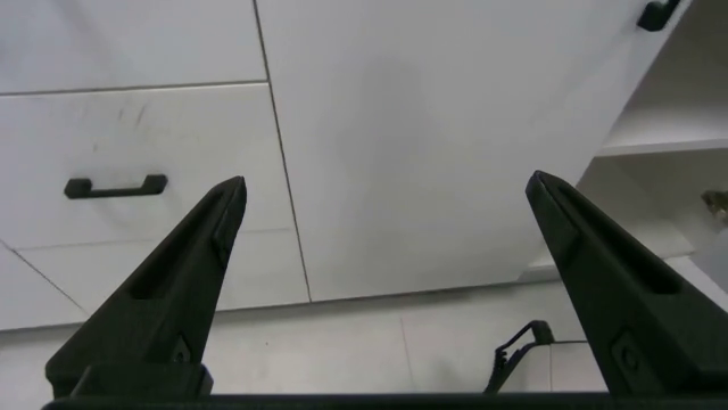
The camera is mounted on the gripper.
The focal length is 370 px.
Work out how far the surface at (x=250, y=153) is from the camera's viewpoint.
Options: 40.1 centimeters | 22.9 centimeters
40.1 centimeters
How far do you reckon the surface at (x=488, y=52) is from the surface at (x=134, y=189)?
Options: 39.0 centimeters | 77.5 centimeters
39.0 centimeters
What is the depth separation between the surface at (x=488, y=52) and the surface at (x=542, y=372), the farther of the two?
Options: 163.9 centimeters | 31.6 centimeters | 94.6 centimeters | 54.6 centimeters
31.6 centimeters
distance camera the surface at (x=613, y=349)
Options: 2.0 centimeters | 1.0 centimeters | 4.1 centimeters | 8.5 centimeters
8.5 centimeters
